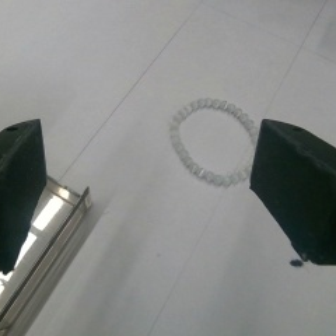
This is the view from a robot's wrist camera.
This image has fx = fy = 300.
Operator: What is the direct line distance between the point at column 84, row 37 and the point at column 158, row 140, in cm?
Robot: around 10.8 centimetres
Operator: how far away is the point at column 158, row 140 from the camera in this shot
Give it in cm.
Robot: around 20.6 centimetres
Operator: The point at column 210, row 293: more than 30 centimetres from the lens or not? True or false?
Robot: false
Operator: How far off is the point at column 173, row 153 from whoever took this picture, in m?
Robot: around 0.204 metres
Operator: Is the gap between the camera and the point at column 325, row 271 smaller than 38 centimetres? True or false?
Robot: true
